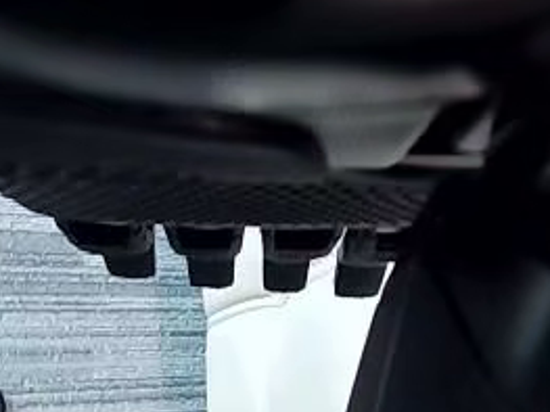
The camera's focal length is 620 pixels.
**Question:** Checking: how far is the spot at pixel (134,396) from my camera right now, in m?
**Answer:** Maybe 0.571 meters.

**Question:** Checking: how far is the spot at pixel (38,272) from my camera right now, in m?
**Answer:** Maybe 0.576 meters.

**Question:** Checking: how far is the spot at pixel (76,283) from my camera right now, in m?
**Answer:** Maybe 0.585 meters.

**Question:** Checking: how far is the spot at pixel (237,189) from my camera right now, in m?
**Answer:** Maybe 0.065 meters.

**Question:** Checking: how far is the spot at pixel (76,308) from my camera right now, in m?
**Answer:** Maybe 0.578 meters.

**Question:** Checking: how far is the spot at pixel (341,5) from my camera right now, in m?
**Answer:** Maybe 0.044 meters.

